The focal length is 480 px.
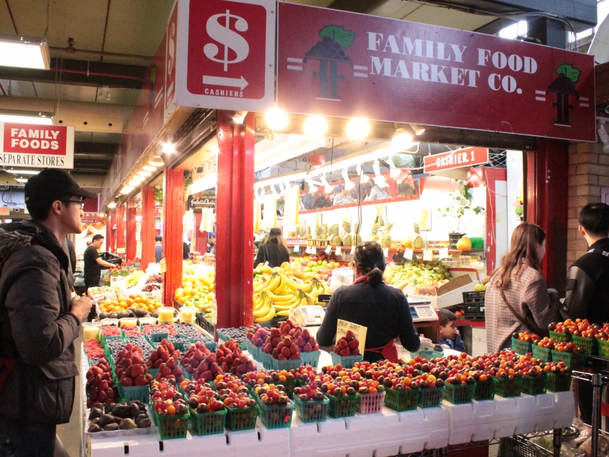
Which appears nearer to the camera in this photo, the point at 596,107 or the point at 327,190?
the point at 596,107

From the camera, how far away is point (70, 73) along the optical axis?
850 centimetres

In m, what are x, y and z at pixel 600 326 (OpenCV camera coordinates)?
(2.32, 0.76, 3.81)

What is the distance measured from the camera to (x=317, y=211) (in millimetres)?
11957

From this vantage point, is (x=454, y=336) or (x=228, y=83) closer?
(x=228, y=83)

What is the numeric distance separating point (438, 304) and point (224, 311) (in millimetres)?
3622

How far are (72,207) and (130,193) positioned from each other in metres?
11.1

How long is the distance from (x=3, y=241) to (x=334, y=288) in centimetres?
425

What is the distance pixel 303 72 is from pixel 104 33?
4.73 m

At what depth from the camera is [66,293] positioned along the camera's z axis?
243 centimetres

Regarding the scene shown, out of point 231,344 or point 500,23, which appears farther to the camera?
point 500,23

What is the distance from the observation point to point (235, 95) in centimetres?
361

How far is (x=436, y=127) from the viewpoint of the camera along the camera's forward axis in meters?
4.74

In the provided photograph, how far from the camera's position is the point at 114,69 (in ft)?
27.6

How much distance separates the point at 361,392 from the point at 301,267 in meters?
6.68

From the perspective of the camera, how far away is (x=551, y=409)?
2767mm

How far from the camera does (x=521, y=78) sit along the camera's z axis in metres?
4.61

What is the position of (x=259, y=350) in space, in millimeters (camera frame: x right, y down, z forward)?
(-310, 835, 3296)

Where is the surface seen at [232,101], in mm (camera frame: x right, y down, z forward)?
(-537, -945, 3592)

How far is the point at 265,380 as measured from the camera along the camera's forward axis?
256 cm

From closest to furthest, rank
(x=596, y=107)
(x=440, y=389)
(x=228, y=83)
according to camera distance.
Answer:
(x=440, y=389) → (x=228, y=83) → (x=596, y=107)

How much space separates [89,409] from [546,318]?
3175 mm

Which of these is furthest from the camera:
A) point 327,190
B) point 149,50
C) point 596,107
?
point 327,190
